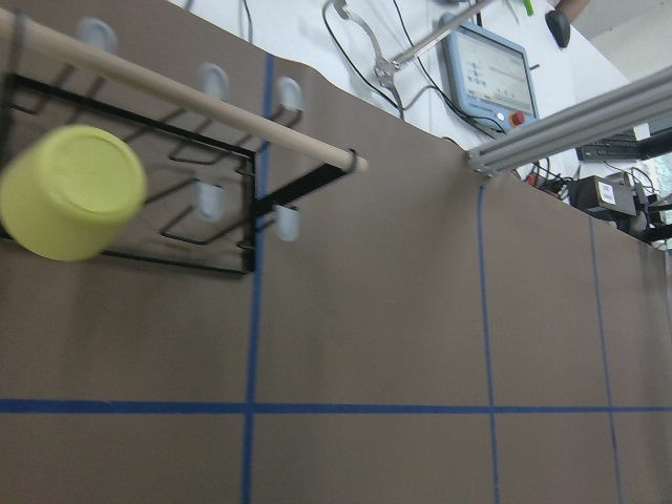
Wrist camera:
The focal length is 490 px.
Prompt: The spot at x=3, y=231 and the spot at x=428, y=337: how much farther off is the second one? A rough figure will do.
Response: 0.29 m

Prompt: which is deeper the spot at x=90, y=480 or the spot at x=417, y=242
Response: the spot at x=417, y=242

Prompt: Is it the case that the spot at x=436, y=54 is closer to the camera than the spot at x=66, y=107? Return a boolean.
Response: false

